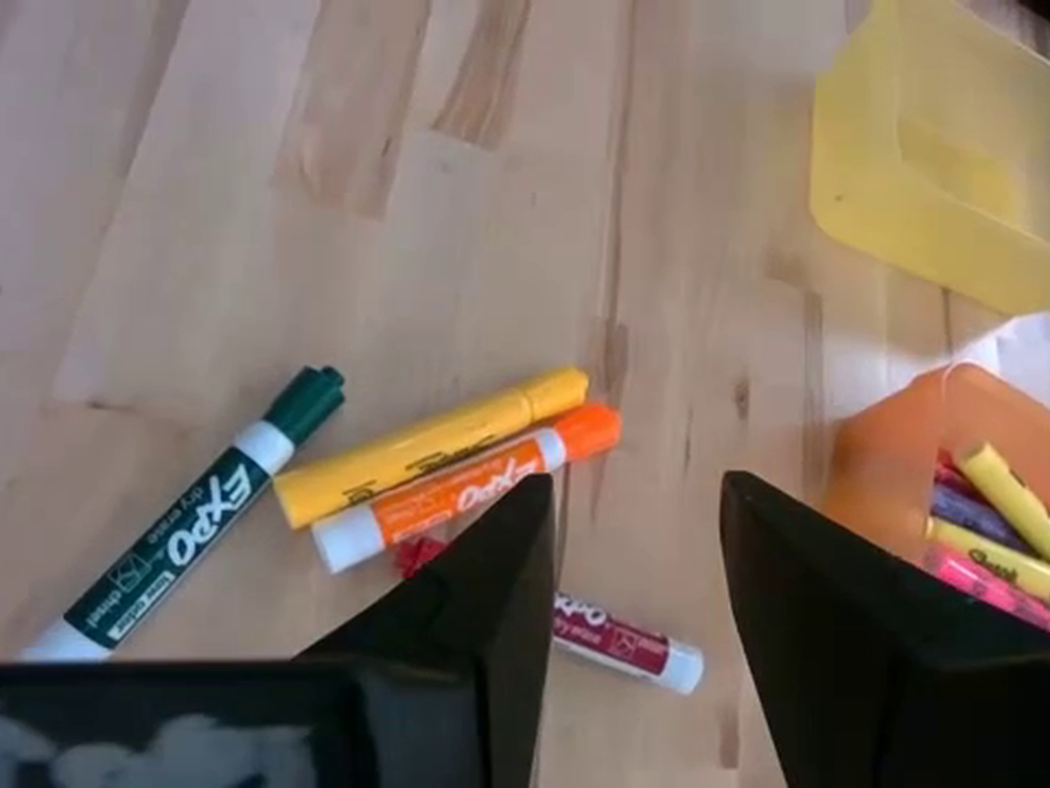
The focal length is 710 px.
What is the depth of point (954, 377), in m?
0.299
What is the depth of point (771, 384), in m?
0.339
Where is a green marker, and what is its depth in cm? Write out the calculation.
Location: (184, 537)
Endpoints: (170, 504), (211, 544)
Size in the image = √((211 − 170)² + (544 − 504)²) = 57 px
Actual size ≈ 1.7 cm
Distance from the camera = focal length × actual size ÷ size in the image = 710 × 1.7 ÷ 57 = 21.2 cm
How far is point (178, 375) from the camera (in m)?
0.235
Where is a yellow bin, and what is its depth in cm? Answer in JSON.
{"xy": [985, 152], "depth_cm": 45.3}
